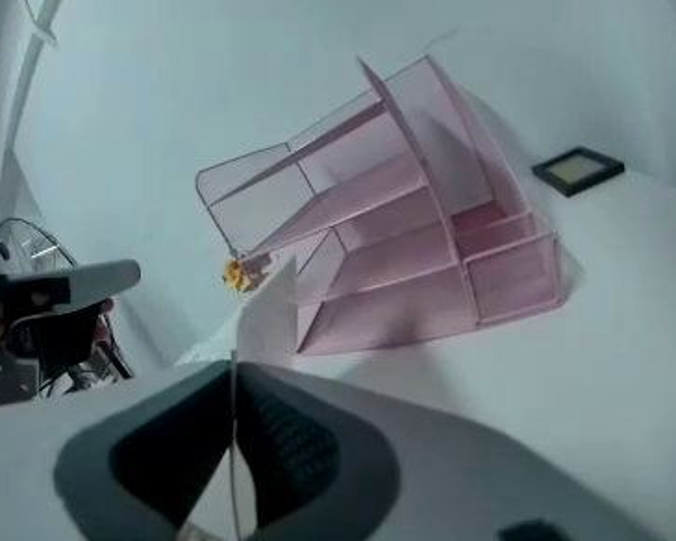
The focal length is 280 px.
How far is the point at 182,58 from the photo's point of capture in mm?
505

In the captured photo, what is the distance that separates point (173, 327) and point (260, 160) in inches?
38.11

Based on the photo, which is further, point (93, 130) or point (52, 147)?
point (52, 147)

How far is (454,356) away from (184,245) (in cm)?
82.6

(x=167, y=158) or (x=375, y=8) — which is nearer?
(x=375, y=8)

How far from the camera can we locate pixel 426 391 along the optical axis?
257mm

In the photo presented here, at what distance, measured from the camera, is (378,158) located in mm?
525

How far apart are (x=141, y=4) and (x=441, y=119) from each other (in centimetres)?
83.7

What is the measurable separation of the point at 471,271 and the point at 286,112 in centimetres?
49.7

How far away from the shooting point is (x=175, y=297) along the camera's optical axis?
3.144 ft

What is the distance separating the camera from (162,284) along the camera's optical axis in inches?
37.25

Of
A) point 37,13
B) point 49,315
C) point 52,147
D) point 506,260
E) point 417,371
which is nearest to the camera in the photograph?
point 49,315

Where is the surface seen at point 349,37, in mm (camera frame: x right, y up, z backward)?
(51, 440, -445)

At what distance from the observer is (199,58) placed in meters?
0.502

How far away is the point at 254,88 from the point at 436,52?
15.10 inches

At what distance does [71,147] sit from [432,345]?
1383 millimetres

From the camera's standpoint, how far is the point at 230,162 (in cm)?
35.0

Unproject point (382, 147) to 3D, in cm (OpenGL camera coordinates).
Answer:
(9.2, 22.7, -51.2)

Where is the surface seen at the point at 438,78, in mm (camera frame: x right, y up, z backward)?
(194, 320, -434)

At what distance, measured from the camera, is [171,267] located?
884mm

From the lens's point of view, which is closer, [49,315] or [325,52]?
[49,315]

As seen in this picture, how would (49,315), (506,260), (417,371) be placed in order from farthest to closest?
(417,371), (506,260), (49,315)

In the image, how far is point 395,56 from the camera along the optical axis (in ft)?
1.481
